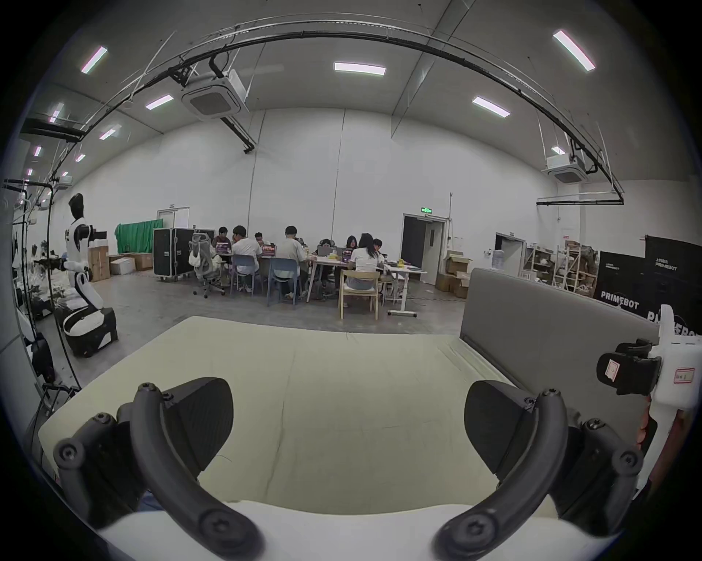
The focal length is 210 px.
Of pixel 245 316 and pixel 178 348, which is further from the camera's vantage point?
pixel 245 316

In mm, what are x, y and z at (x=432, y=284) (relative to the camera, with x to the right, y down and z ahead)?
(2740, 97, 6690)

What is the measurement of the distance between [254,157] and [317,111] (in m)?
2.455

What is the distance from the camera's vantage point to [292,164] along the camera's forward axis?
5375 millimetres

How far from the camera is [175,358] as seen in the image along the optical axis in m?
0.730

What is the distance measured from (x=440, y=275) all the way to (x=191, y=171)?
8.990 m

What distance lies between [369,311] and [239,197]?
5219mm

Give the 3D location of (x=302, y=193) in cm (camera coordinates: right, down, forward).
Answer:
(-140.1, -256.7, 557.2)

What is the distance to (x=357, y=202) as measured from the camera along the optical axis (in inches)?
226.32

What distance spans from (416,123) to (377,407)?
7648mm

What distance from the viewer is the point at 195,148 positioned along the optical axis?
15.991 ft

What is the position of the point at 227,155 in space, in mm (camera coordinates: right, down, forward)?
(-3958, -4067, 5097)

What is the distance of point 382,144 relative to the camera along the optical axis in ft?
17.861

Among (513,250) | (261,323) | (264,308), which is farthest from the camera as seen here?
(513,250)

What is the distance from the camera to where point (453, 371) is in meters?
0.912

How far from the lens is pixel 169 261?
11.895ft

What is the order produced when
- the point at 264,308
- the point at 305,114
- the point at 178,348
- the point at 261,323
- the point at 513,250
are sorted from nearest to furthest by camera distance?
the point at 178,348, the point at 261,323, the point at 264,308, the point at 305,114, the point at 513,250

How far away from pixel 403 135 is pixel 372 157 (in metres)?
1.380

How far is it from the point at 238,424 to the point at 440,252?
22.380 ft

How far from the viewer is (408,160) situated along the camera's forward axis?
5.600m

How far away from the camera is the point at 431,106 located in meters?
4.344

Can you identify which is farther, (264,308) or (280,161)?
(280,161)

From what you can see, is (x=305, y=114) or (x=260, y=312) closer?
(x=260, y=312)
